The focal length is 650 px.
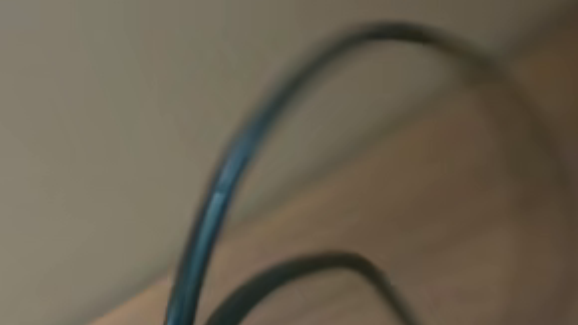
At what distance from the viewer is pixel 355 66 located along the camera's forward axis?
0.560 m

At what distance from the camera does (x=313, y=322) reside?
52.6 centimetres

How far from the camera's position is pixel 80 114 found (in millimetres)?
469

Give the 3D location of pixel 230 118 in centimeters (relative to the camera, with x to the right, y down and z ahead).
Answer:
(-5.0, -3.6, 53.5)

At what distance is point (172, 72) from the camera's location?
48.3 cm

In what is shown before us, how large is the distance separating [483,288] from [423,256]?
50 millimetres

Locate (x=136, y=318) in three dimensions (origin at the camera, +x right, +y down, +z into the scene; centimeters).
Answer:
(-14.1, 14.3, 58.8)

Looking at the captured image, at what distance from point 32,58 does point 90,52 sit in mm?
41

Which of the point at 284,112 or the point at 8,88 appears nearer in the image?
the point at 8,88

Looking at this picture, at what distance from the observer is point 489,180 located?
0.548 meters

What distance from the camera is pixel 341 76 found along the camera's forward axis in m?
0.561

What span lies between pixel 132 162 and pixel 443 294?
255 mm

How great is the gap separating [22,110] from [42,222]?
11.4 centimetres

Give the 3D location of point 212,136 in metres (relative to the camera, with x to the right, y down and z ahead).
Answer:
(-0.065, -0.022, 0.539)

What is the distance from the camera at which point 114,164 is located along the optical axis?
0.512 meters

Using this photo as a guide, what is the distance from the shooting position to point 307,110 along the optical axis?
56.7cm

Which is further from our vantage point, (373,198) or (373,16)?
(373,198)

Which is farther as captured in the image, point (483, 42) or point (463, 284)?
point (483, 42)

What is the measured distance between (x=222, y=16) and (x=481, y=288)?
0.269m

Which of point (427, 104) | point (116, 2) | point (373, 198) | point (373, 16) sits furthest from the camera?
point (427, 104)

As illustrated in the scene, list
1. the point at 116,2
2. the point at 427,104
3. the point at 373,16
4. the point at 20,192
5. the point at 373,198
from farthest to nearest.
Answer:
the point at 427,104 > the point at 373,198 > the point at 373,16 > the point at 20,192 > the point at 116,2

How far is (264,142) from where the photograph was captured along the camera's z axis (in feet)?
1.864

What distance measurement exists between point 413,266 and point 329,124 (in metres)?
0.141
